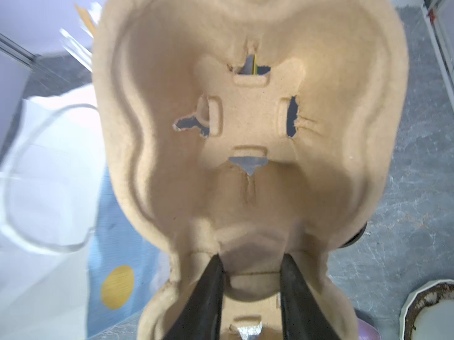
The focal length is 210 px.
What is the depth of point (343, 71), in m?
0.080
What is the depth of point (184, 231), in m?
0.091
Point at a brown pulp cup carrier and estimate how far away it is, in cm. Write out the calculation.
Position in the image: (184, 22)
Edges: (107, 154), (391, 154)
Span in the image = 391 - 107 = 284 px
Physical span ≈ 10.2 cm
Distance from the camera = focal length · physical span / span in the image = 210 · 10.2 / 284 = 7.5 cm
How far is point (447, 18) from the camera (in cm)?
47.6
